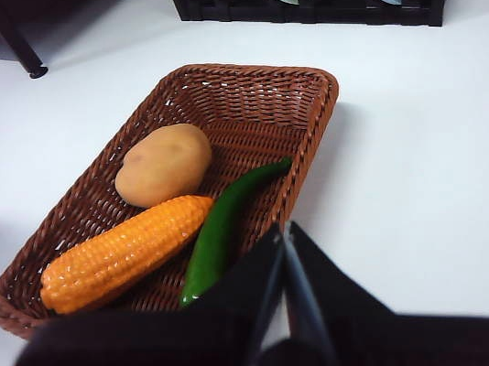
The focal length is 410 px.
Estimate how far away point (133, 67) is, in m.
0.613
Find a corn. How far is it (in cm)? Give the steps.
Position in the image: (95, 271)
Edges: (115, 227), (140, 277)
Size in pixels = sqrt((140 - 115)**2 + (277 - 227)**2) = 56 px
Actual size ~ 4.4 cm
Depth = focal length * actual size / size in pixels = 410 * 4.4 / 56 = 32.2 cm
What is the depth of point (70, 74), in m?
0.636
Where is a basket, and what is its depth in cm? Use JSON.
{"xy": [260, 113], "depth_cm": 44.0}
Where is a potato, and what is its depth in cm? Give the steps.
Position in the image: (166, 164)
Edges: (116, 179), (211, 150)
Size in pixels = sqrt((211 - 116)**2 + (179 - 150)**2) = 99 px
Actual size ~ 8.4 cm
Depth = focal length * actual size / size in pixels = 410 * 8.4 / 99 = 34.8 cm
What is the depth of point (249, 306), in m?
0.081
